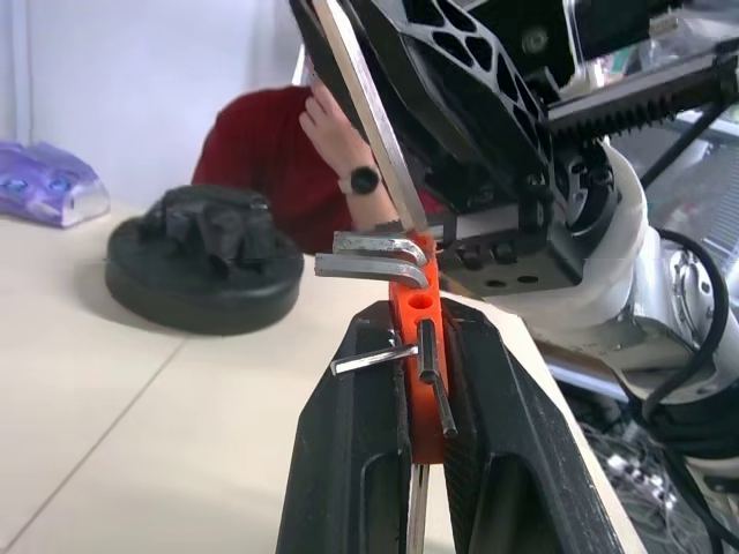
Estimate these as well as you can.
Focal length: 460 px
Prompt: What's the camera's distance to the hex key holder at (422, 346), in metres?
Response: about 0.071 metres

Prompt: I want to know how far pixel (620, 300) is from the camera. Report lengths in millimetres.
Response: about 176 millimetres

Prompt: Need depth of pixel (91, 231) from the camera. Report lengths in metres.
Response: about 0.524 metres

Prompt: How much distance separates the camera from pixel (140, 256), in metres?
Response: about 0.409 metres

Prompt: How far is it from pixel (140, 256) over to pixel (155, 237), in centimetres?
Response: about 2.3 centimetres

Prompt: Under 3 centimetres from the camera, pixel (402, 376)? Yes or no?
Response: no

